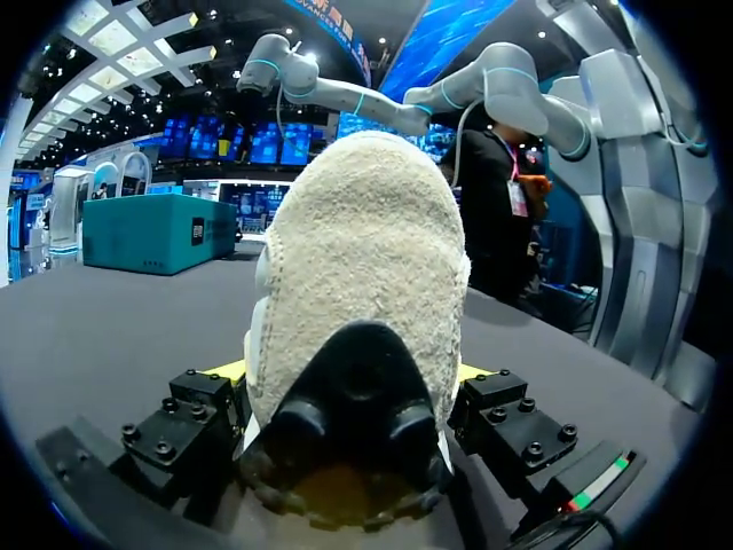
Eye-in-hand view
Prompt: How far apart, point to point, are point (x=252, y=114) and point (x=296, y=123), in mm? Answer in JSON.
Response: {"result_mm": 1172}

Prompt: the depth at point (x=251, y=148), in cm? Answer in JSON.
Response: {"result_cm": 470.1}

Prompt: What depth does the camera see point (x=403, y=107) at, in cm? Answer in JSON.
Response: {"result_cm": 62.1}

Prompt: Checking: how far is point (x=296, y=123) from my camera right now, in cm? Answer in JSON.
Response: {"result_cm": 469.2}

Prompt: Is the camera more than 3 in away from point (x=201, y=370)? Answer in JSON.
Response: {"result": true}

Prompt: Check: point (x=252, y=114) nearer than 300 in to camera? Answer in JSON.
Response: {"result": true}

